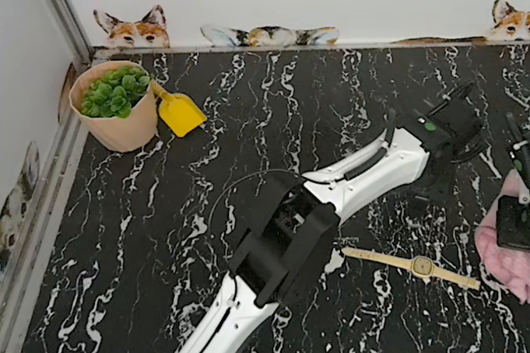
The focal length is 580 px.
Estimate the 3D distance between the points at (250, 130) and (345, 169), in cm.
47.9
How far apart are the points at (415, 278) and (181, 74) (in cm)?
62.9
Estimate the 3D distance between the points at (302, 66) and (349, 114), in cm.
16.4
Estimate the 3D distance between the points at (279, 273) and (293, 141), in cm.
48.2
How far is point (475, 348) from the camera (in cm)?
84.7
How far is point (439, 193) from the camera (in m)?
0.915
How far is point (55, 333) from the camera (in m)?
0.866
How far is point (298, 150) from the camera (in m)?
1.073
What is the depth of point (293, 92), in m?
1.165
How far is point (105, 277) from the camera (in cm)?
92.7
